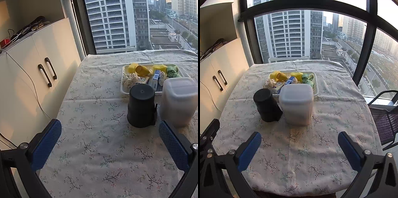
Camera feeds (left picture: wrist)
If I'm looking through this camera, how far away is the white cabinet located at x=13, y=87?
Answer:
approximately 32.9 cm
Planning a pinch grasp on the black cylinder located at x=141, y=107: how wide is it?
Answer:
approximately 7.7 cm
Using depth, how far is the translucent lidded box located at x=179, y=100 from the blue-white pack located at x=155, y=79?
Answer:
approximately 17.5 cm
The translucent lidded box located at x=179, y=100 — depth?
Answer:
approximately 25.8 cm
